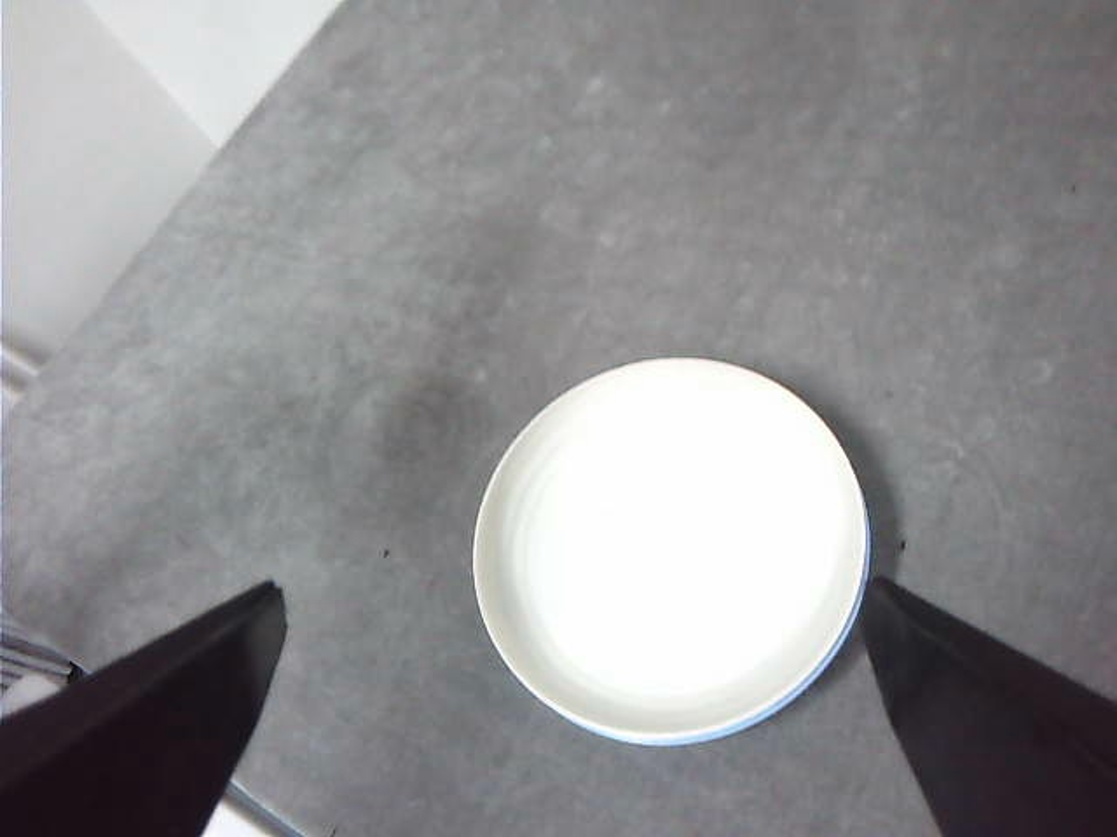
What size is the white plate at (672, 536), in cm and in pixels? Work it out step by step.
True size ≈ 20.1 cm
Opposite edges: (531, 691), (810, 412)
Size in pixels = √((810 − 531)² + (691 − 412)²) = 395 px
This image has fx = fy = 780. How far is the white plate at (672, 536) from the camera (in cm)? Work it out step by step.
Distance = focal length × true size / size in pixels = 780 × 20.1 / 395 = 39.7 cm
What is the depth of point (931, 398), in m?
0.417
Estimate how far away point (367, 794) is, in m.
0.423
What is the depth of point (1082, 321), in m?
0.406
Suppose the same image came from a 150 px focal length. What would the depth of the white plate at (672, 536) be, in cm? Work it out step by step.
Distance = focal length × true size / size in pixels = 150 × 20.1 / 395 = 7.6 cm
